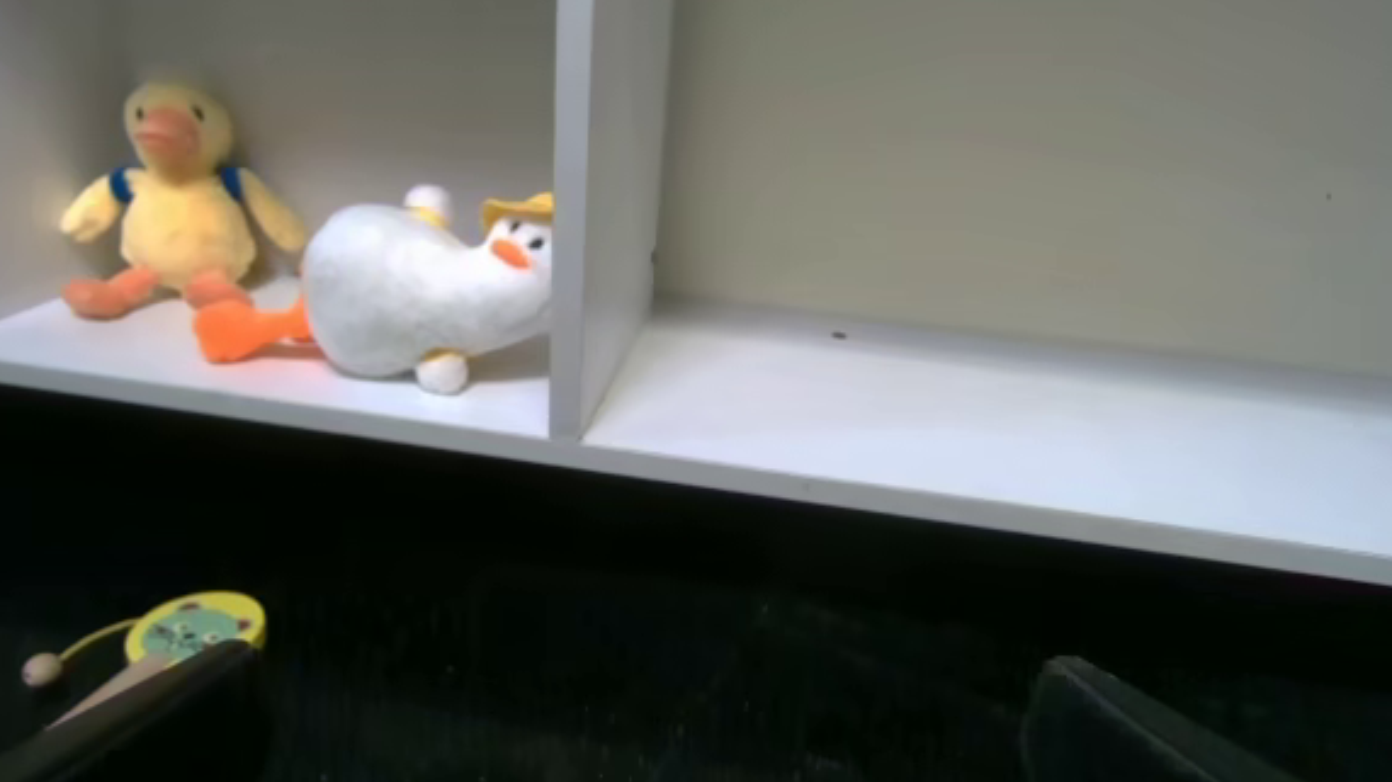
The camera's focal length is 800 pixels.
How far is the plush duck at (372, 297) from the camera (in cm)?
35.4
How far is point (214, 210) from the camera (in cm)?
42.7
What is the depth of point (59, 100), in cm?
41.9
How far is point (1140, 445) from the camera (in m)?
0.35
